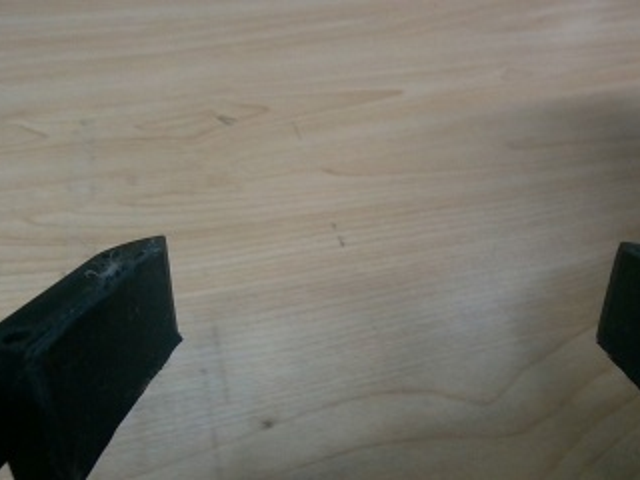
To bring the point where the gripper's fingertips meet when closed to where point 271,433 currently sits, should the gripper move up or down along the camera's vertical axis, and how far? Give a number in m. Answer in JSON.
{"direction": "down", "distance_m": 0.047}

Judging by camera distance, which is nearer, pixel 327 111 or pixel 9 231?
pixel 9 231

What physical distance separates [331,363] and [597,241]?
4.75 inches

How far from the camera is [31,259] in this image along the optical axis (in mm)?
160

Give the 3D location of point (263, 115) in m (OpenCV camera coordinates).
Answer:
(-0.028, -0.061, 0.215)

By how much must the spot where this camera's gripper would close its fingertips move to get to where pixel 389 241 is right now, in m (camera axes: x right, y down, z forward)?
(0.010, -0.007, 0.055)

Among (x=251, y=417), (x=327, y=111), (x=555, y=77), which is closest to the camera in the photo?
(x=251, y=417)

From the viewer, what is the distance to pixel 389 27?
27.6cm

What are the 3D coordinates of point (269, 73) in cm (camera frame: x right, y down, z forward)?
(-2.7, -9.1, 23.9)

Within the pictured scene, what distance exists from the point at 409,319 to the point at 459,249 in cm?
3.8

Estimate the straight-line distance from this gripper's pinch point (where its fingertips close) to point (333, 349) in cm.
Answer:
4.1

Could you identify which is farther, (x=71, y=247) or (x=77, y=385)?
(x=71, y=247)

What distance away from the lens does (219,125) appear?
210 millimetres

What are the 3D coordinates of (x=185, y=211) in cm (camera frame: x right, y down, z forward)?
(-5.3, -1.1, 17.5)

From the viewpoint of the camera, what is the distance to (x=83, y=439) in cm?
6.6

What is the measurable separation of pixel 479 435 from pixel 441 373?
2.1cm

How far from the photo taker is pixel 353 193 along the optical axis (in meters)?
0.18

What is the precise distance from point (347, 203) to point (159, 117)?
103 mm

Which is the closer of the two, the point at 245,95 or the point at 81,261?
the point at 81,261

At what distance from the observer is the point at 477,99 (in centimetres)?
23.0

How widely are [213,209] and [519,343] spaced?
124 mm

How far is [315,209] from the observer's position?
0.18 m

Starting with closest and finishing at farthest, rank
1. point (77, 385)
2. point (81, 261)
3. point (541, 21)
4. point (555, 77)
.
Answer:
point (77, 385) → point (81, 261) → point (555, 77) → point (541, 21)

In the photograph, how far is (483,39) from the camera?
27.2 cm

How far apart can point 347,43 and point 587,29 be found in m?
0.17

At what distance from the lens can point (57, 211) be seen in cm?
17.4

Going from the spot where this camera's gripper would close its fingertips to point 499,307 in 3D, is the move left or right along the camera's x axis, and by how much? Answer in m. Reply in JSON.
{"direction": "right", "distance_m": 0.047}
